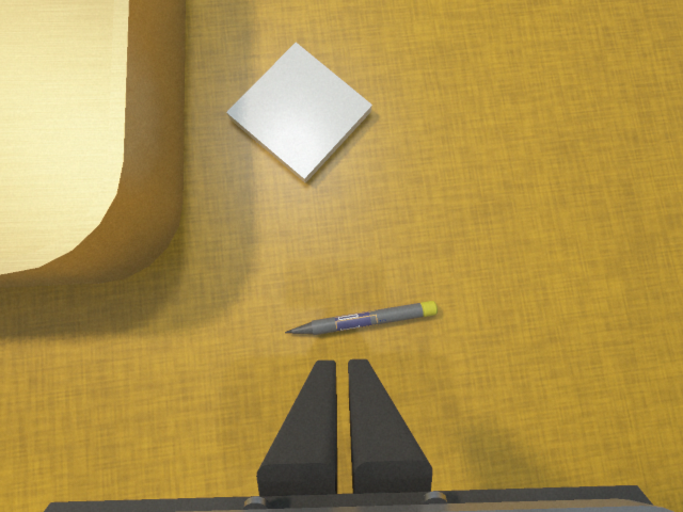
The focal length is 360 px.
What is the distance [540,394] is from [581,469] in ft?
0.168

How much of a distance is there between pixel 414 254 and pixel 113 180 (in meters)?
0.175

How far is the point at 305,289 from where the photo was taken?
0.775ft

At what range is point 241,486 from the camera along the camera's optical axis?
0.219m

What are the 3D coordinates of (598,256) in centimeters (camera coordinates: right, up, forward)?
(17.4, 0.0, 24.6)

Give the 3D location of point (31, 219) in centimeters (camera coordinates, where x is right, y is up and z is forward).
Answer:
(-20.0, 2.4, 23.3)

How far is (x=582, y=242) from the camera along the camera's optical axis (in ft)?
0.810

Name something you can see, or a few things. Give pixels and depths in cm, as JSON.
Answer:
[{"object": "pen", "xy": [367, 318], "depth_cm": 22.6}, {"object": "tile", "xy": [300, 112], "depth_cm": 24.2}]

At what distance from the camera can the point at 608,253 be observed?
24.7cm

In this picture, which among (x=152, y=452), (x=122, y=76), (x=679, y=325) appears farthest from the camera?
(x=679, y=325)

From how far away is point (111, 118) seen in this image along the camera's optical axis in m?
0.173

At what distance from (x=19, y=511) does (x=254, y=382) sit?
6.03 inches

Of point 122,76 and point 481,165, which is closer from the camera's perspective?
point 122,76

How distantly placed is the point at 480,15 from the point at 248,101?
0.600ft

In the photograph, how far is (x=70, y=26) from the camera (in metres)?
0.252

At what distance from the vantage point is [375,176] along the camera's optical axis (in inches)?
9.76

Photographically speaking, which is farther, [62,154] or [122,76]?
[62,154]

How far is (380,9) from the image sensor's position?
265 millimetres
